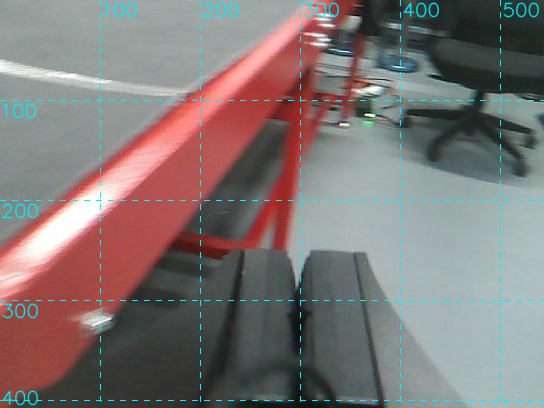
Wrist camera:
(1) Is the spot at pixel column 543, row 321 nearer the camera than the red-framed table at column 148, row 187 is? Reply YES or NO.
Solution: NO
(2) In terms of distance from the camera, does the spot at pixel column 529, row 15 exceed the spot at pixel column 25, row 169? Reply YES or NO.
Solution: YES
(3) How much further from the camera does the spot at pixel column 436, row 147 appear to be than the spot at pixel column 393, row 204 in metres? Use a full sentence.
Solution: The difference in camera distance, the spot at pixel column 436, row 147 minus the spot at pixel column 393, row 204, is 0.38 metres.
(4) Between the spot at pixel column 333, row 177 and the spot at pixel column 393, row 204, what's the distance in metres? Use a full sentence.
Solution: A string stretched from the spot at pixel column 333, row 177 to the spot at pixel column 393, row 204 would measure 0.29 metres.
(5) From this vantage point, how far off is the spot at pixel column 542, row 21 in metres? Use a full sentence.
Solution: The spot at pixel column 542, row 21 lies at roughly 2.23 metres from the camera.
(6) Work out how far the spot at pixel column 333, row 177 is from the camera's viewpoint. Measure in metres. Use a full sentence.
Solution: The spot at pixel column 333, row 177 lies at roughly 2.20 metres from the camera.
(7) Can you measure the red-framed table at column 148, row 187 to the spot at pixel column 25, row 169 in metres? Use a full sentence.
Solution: The 3D distance between the red-framed table at column 148, row 187 and the spot at pixel column 25, row 169 comes to 0.09 metres.
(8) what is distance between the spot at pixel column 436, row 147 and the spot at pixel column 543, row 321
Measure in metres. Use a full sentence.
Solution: The spot at pixel column 543, row 321 lies at a distance from the spot at pixel column 436, row 147 of about 1.06 metres.
